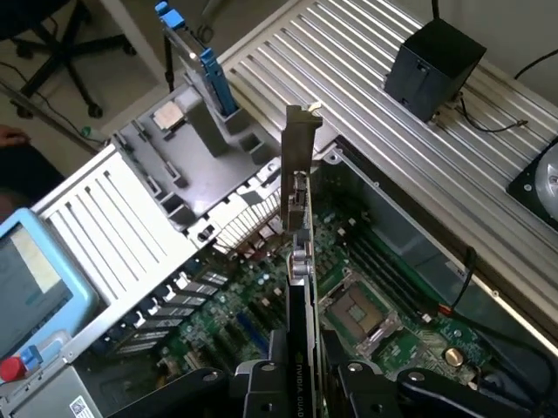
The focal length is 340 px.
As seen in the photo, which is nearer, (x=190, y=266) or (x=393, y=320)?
(x=190, y=266)

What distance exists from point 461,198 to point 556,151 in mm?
136

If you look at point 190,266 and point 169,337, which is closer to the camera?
point 190,266

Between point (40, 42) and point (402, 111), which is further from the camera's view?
point (40, 42)

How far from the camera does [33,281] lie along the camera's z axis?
494 mm

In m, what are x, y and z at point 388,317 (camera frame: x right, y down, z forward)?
(0.138, 0.131, 0.430)

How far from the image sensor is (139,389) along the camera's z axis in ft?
1.236

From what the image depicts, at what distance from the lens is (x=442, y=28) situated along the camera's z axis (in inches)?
18.11

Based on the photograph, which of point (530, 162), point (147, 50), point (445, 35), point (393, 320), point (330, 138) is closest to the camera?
point (330, 138)

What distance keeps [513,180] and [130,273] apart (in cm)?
57.2

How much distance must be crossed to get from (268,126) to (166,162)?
174 millimetres

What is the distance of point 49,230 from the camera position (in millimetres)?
532

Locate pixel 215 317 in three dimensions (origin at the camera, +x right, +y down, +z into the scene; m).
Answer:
(-0.084, 0.140, 0.460)

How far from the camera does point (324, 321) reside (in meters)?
0.438

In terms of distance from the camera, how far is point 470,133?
0.509m

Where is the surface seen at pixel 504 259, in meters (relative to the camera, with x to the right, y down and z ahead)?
(0.300, 0.062, 0.451)

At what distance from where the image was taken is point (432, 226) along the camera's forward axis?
30.8cm

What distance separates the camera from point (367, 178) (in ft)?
1.089

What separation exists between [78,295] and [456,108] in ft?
2.022

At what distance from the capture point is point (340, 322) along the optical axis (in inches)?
17.17

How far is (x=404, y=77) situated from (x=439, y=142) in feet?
0.361

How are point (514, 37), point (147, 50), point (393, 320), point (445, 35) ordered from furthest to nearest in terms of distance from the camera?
point (147, 50) > point (514, 37) > point (445, 35) > point (393, 320)

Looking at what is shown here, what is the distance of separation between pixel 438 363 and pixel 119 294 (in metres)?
0.444
